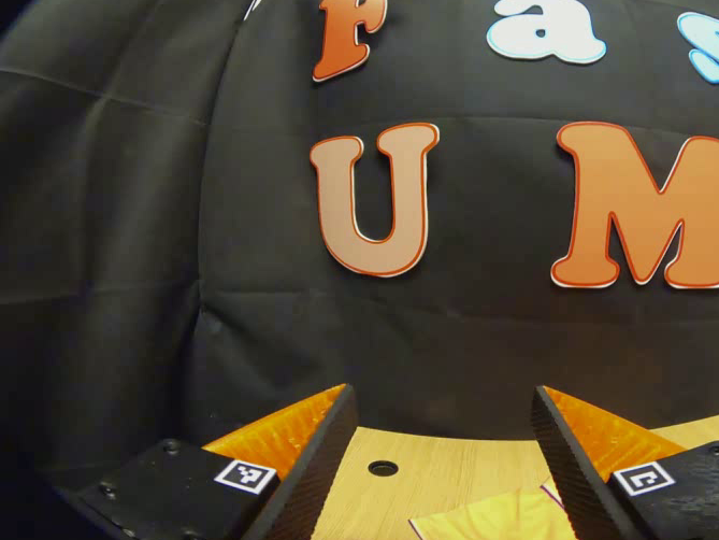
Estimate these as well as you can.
Point [494, 340] is at a depth of fifty-nine centimetres.
The distance between the lens and point [360, 497] is forty-eight centimetres.
Looking through the camera, point [354, 268] is about seventy-one centimetres away.
The camera sees point [216, 54] at a depth of seventy centimetres.
